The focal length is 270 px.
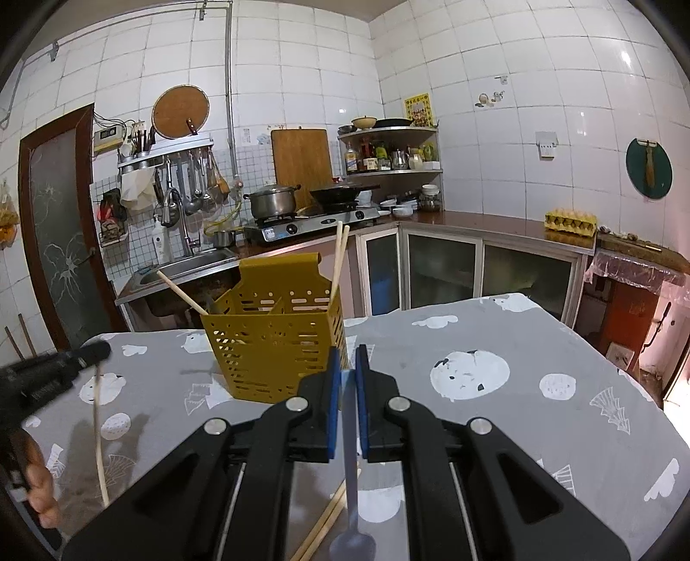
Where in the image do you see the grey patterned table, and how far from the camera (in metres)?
[518,414], 0.225 metres

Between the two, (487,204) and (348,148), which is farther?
(348,148)

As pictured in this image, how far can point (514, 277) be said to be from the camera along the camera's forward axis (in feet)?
3.563

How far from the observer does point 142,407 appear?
0.273m

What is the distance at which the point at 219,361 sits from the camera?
0.952ft

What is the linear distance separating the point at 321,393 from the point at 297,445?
0.079ft

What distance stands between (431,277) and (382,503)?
1.452 meters

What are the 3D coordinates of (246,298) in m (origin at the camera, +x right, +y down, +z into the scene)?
(-0.132, 0.020, 0.334)

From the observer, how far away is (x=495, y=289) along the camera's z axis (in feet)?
3.884

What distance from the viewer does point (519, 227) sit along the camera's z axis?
1.132m

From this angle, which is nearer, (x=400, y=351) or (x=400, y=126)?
(x=400, y=351)

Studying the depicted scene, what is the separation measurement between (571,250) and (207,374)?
1.219 meters

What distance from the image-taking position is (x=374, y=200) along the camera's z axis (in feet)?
6.639

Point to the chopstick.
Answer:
(97, 432)

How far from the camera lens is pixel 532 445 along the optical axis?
18.1 cm

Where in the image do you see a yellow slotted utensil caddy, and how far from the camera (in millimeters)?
(276,341), 264 millimeters

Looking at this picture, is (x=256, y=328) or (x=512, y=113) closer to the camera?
(x=256, y=328)

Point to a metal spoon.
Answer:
(352, 509)

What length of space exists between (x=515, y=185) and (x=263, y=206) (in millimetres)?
1519

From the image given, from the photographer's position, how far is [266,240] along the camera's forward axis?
3.795ft

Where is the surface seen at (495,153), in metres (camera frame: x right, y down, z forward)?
(0.979, -0.847, 1.387)
